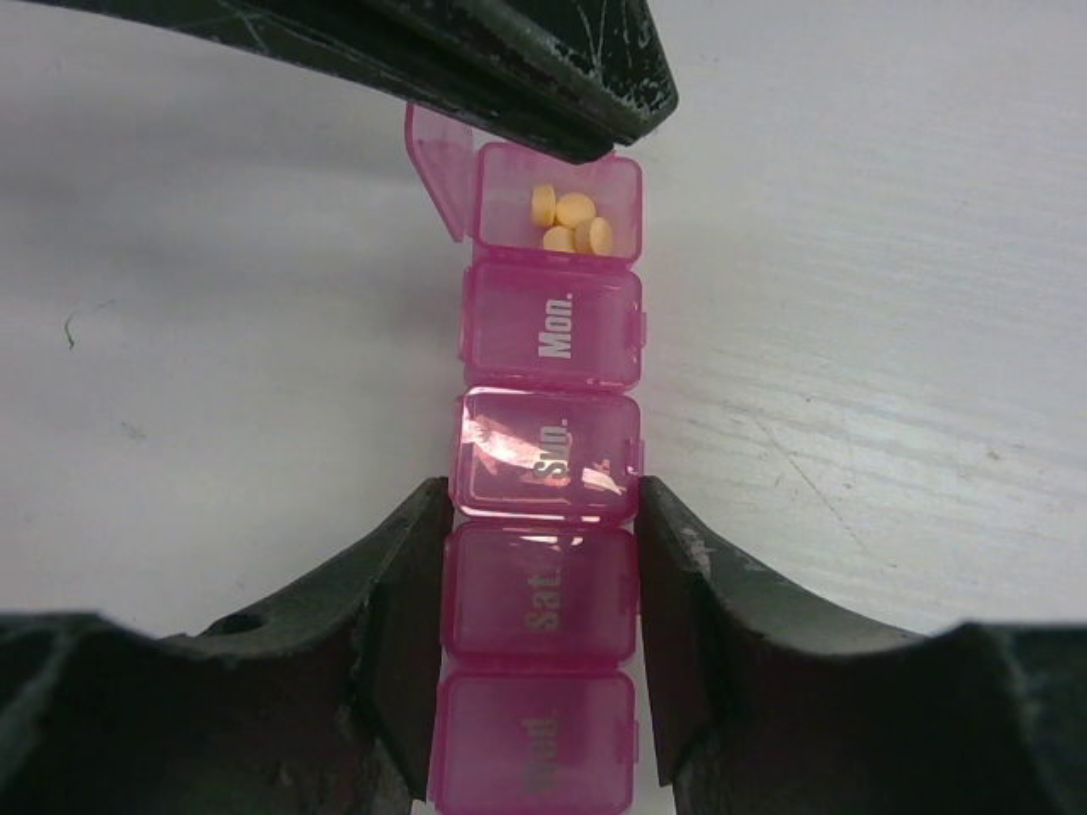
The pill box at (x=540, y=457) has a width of 2.6 cm.
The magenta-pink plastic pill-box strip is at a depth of 12.6 cm.
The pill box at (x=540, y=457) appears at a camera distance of 13.5 cm.
